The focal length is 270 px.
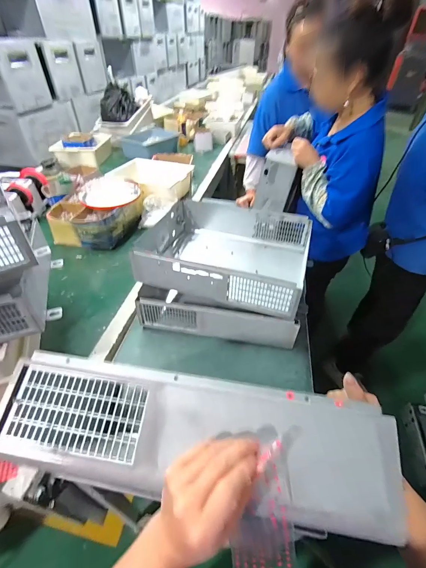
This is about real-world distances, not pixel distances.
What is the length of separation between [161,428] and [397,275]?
1290 mm

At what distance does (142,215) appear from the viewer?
1.168 m

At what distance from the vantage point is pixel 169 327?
0.745m

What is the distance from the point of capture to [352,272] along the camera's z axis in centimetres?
131.8

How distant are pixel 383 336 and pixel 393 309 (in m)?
0.186

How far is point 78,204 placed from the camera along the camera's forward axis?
105.6 centimetres

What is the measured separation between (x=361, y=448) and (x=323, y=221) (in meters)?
0.741

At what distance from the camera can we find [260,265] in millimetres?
797

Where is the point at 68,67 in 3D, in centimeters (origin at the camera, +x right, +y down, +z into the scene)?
(-87.1, -130.2, 163.8)

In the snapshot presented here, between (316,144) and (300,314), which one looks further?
(316,144)

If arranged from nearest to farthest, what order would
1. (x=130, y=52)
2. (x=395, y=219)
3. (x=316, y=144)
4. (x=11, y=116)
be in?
(x=316, y=144)
(x=395, y=219)
(x=11, y=116)
(x=130, y=52)

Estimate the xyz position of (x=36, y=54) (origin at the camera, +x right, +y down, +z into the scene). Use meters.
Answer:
(-0.940, -1.223, 1.445)

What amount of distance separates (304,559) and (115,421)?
104.6cm

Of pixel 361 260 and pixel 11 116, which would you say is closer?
pixel 361 260

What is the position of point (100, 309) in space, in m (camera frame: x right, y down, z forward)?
(-0.339, 0.077, 0.818)

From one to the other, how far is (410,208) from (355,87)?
47.6 centimetres

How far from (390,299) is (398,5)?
1085 mm

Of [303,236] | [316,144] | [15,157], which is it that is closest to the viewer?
[303,236]

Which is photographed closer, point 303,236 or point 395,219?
point 303,236

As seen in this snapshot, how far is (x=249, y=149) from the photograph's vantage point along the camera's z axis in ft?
4.157

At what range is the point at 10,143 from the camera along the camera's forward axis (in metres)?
1.512

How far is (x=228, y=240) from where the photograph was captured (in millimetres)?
880

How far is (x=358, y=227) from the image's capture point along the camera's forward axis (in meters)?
0.947
